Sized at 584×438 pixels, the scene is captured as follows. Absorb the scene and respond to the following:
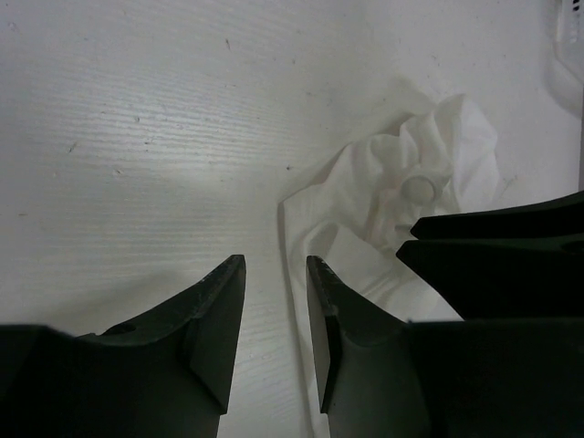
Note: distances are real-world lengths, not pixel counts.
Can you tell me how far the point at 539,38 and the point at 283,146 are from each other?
0.458 m

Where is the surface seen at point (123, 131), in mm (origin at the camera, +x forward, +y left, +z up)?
(154, 71, 40)

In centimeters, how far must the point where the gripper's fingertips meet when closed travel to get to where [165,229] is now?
5.7

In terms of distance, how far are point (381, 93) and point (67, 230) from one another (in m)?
0.222

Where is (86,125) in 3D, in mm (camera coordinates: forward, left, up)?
(145, 82, 41)

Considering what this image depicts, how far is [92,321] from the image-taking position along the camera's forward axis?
15.0 cm

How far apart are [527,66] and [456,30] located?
0.596 feet

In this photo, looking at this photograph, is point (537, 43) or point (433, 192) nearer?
point (433, 192)

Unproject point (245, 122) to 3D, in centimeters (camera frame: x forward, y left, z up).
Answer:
(19.1, 2.2, 5.5)

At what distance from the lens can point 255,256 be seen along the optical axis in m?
0.200

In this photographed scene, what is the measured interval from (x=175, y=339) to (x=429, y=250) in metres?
0.155

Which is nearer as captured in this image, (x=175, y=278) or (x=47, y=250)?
(x=47, y=250)

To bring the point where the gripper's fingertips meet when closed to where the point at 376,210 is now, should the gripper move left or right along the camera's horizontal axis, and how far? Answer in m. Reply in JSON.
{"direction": "right", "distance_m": 0.065}

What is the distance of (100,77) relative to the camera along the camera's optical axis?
0.148m

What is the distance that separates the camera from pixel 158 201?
165 millimetres

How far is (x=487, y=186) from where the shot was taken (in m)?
0.282

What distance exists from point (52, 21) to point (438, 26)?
295mm

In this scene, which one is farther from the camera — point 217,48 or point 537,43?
point 537,43

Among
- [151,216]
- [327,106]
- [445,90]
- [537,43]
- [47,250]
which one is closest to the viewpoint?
[47,250]

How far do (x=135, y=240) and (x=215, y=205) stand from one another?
43 mm

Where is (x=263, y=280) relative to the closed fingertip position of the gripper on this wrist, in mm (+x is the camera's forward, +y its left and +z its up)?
(55, 8, -16)

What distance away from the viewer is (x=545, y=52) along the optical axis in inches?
18.57

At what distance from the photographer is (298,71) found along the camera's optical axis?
0.697ft

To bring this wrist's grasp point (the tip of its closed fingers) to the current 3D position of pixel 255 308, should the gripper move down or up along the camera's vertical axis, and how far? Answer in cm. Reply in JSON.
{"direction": "down", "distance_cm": 3.1}

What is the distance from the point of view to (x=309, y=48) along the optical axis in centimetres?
21.7

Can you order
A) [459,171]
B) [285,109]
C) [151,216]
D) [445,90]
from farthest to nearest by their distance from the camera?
1. [445,90]
2. [459,171]
3. [285,109]
4. [151,216]

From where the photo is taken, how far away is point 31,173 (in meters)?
0.135
